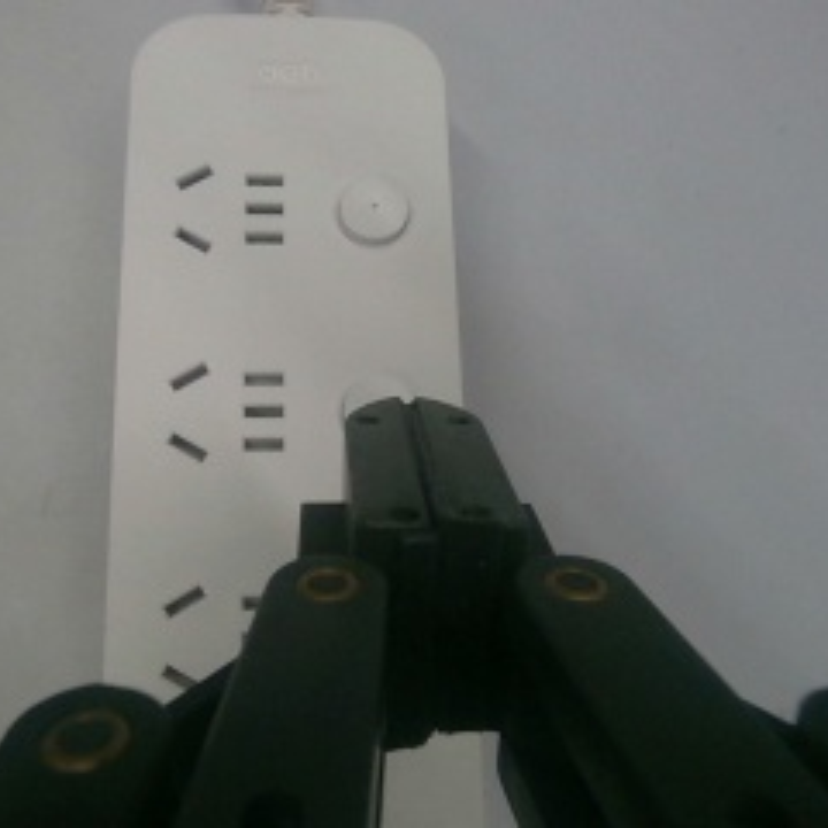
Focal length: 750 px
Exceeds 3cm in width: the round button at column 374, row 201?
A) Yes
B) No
B
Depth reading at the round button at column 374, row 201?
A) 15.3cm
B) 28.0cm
A
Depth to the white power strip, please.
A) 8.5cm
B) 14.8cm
B
